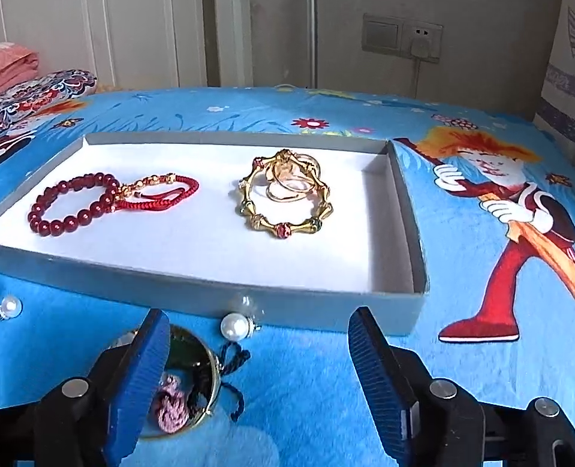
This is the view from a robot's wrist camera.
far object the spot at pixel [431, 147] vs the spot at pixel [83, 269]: the spot at pixel [431, 147]
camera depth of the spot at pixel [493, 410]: 71 millimetres
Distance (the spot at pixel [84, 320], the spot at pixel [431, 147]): 349 millimetres
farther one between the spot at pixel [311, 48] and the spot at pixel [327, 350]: the spot at pixel [311, 48]
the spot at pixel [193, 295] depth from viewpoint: 176 millimetres
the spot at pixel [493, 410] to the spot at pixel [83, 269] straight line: 193 millimetres
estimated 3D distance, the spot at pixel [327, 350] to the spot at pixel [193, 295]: 70 millimetres
